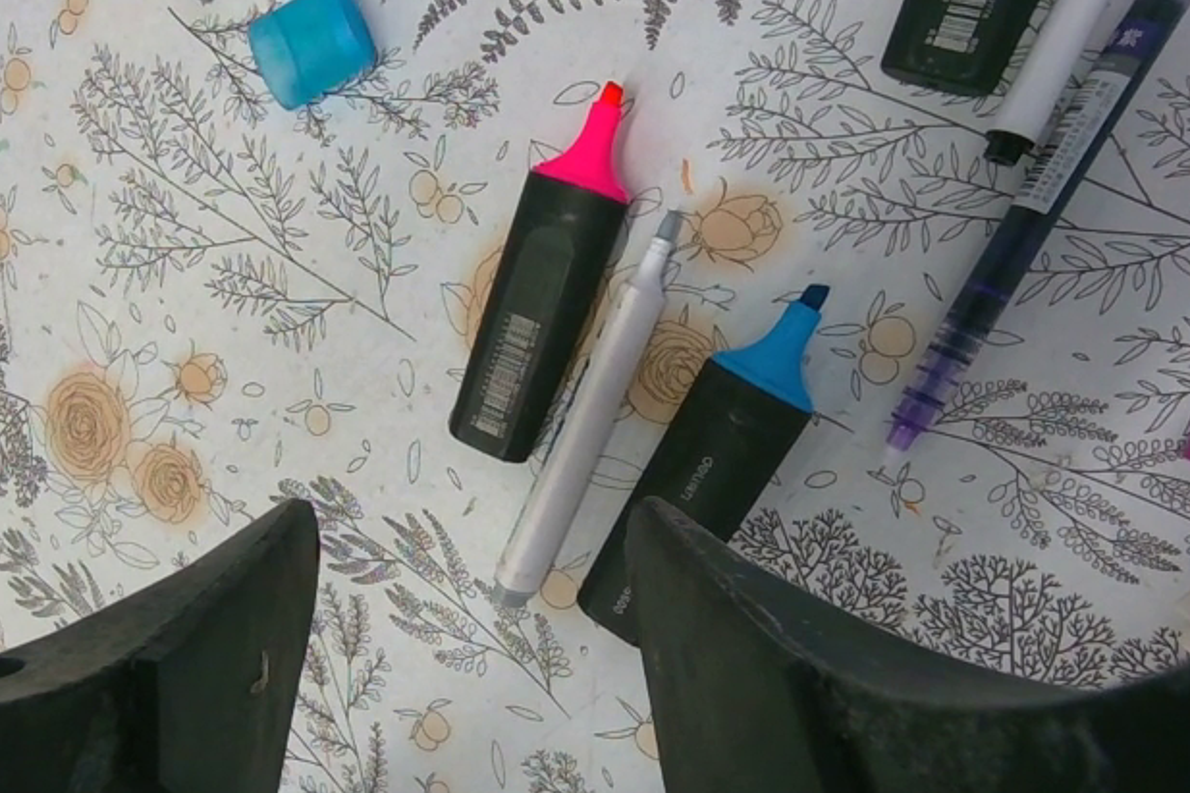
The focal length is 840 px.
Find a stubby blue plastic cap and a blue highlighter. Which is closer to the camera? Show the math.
Stubby blue plastic cap: at (311, 37), depth ≈ 23.4 cm
Blue highlighter: at (747, 406), depth ≈ 19.4 cm
Depths: 19.4 < 23.4
Closer to the camera: blue highlighter
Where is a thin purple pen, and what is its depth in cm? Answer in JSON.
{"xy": [1059, 184], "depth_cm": 17.3}
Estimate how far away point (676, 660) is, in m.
0.113
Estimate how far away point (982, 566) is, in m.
0.192
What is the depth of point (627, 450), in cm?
22.2
